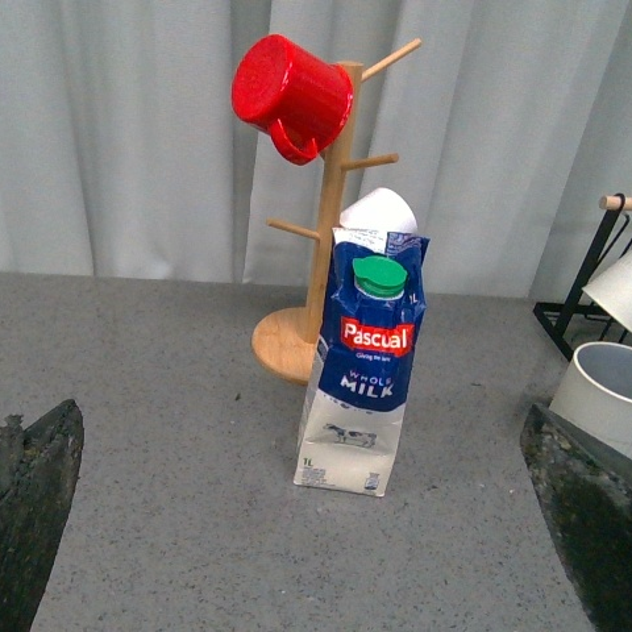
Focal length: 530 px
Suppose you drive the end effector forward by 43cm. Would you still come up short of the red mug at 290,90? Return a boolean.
false

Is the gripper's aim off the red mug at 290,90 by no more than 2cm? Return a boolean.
false

